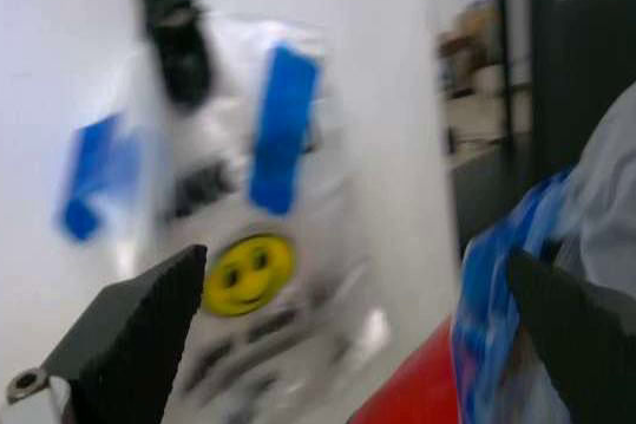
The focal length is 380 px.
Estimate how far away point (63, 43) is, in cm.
31.8
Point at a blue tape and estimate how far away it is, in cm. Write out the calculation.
Position in the image: (283, 121)
Edge pixels: (259, 126), (304, 135)
Span in the image = sqrt((304 - 259)^2 + (135 - 126)^2) = 46 px
Actual span: about 5.0 cm
Depth = focal length * actual span / span in the image = 380 * 5.0 / 46 = 41.3 cm
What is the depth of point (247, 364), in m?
0.443
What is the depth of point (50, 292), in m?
0.321
